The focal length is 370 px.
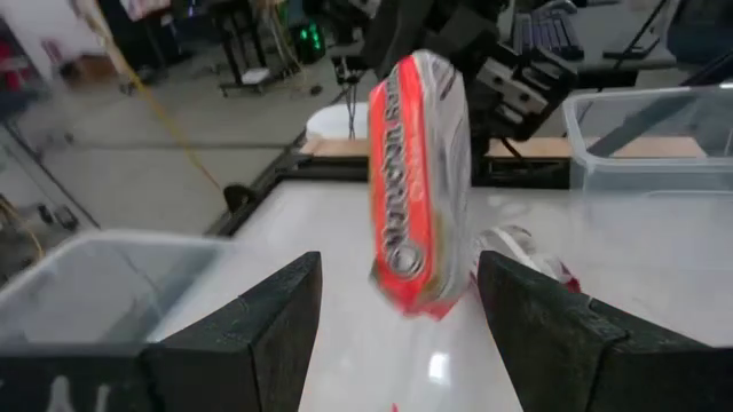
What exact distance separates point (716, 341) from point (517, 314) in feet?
1.33

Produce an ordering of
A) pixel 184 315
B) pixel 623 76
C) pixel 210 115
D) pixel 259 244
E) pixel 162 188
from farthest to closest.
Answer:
pixel 210 115 → pixel 162 188 → pixel 623 76 → pixel 259 244 → pixel 184 315

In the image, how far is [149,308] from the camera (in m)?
0.45

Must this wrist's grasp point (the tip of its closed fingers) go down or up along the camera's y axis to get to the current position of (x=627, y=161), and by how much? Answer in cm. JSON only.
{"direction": "up", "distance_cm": 6.5}

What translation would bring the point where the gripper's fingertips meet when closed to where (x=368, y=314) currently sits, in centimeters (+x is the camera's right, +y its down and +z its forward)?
(-1.2, 10.6, 33.5)

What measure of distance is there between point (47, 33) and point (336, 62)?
5.50 m

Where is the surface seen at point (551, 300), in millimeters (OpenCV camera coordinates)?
(36, 18, 74)

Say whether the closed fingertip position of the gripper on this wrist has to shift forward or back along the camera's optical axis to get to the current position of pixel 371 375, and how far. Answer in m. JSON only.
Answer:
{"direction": "forward", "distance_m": 0.270}

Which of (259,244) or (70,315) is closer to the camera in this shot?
(70,315)

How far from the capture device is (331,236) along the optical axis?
576 mm

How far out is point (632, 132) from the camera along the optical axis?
1.608ft

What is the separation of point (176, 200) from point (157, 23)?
3.93 meters

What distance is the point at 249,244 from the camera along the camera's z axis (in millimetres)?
594

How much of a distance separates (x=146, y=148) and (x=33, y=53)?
261.7 cm

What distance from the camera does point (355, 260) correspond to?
0.52 metres

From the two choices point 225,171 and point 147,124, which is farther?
point 147,124

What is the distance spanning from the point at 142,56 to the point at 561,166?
6.19m

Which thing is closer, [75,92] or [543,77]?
[543,77]

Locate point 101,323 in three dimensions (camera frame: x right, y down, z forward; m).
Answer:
(-0.301, 0.128, 0.412)

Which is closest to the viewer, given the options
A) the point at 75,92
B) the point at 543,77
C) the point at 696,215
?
the point at 543,77

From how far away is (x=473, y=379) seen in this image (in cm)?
35.9

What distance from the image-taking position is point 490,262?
0.10 metres

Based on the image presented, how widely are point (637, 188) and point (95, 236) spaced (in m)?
0.57

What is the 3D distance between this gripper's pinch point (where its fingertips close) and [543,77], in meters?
0.18

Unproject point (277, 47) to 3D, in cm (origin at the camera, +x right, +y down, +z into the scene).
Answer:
(-116.6, -206.2, 469.5)

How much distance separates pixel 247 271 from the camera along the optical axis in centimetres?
52.5

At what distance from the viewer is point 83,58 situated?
4.94m
